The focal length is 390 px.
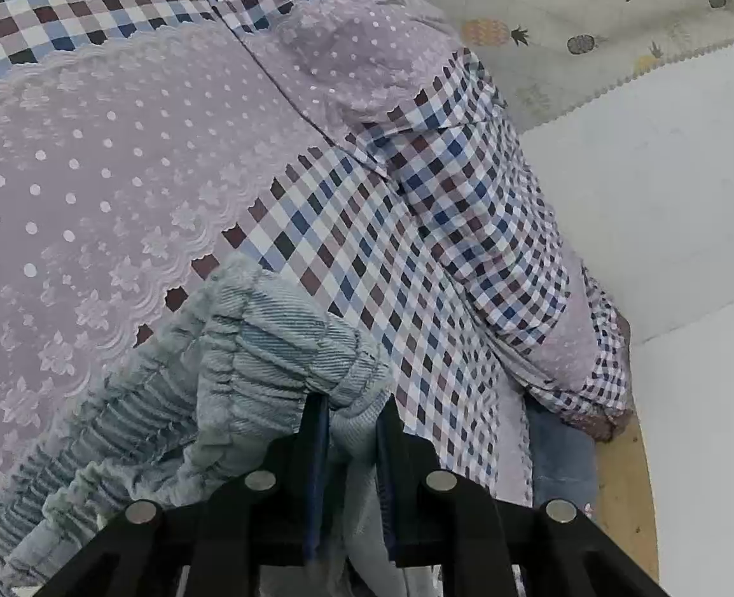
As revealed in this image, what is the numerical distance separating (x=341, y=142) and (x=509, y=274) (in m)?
0.448

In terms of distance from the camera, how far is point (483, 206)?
2.313 ft

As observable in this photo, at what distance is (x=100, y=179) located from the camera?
23.8 centimetres

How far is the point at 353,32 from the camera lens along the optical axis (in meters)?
0.498

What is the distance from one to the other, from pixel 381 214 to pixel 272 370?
55.7 centimetres

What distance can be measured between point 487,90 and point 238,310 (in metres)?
0.831

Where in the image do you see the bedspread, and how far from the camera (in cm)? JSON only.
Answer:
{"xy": [56, 194], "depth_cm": 20.2}

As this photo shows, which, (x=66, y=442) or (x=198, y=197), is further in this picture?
(x=198, y=197)

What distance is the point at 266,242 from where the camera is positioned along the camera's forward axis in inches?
15.13

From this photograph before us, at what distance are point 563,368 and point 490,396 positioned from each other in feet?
0.948

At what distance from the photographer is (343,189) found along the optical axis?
56.0cm

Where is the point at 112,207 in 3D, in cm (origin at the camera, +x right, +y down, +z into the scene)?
(-19.2, -7.0, 24.4)

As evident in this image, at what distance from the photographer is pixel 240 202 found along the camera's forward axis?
1.212 ft

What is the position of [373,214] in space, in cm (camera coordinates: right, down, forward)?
(1.1, -13.6, 61.8)

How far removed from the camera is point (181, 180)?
31.1cm

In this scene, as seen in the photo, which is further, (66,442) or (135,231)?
(135,231)

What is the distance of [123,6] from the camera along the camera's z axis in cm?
27.8

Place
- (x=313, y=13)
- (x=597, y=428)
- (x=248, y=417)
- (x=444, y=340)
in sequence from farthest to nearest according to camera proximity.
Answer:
(x=597, y=428)
(x=444, y=340)
(x=313, y=13)
(x=248, y=417)
